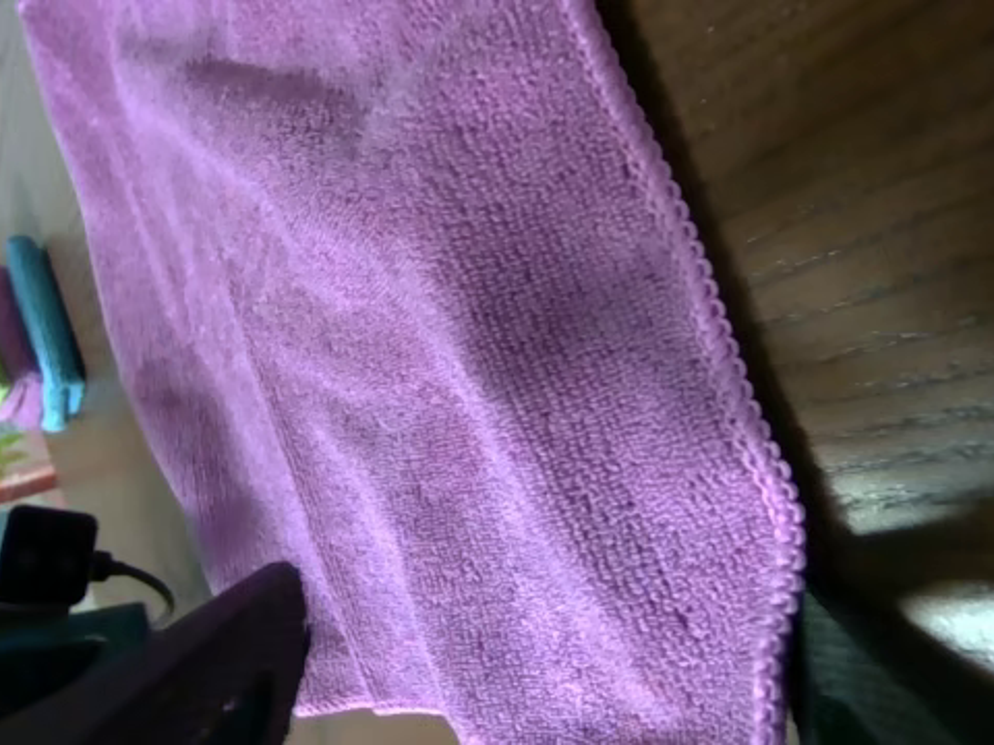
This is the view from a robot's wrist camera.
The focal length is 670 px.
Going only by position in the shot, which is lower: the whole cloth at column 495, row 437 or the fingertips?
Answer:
the fingertips
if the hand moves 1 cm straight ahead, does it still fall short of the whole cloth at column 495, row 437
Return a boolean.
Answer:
true
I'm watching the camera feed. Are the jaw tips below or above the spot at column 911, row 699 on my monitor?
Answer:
above
